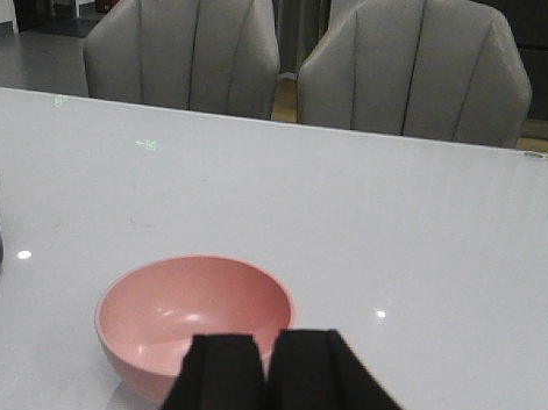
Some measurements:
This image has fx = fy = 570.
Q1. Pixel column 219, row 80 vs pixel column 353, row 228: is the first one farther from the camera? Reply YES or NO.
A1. YES

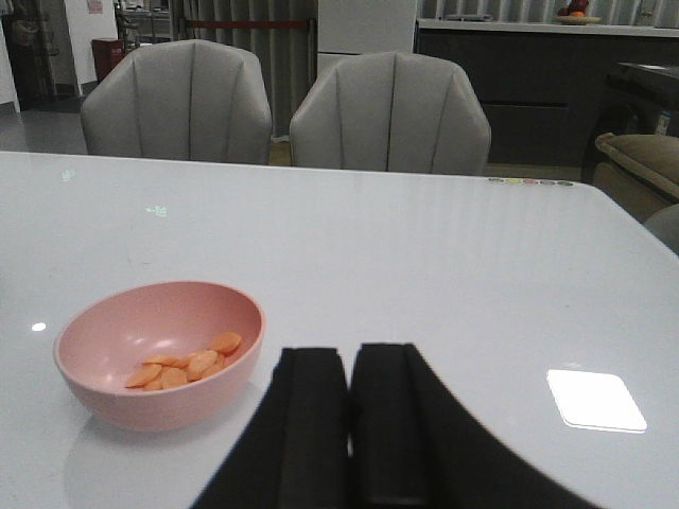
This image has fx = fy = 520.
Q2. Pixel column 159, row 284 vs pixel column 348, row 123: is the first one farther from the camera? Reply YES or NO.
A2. NO

